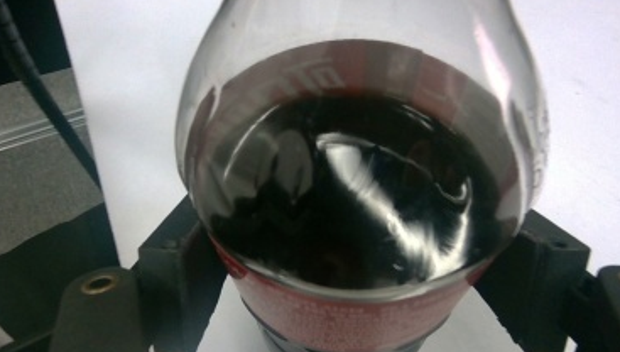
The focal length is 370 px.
How far is the small cola bottle at x=360, y=210 away from the point at x=257, y=307? Roughly is fine.
32 mm
Give the depth of the small cola bottle at x=360, y=210 relative to the camera. Roughly is fine.
64 mm
what is distance between the point at x=22, y=121 and the point at x=549, y=205
Roughly is fine.
1233 mm
In three-dimensional space, how far apart are the point at x=107, y=165 and the point at x=617, y=231? Roughly is fine.
281 mm
In this picture, how far from the camera is the point at x=293, y=207? Roughly is fine.
65 mm
The point at x=257, y=307 or the point at x=549, y=205, farther from camera?
the point at x=549, y=205
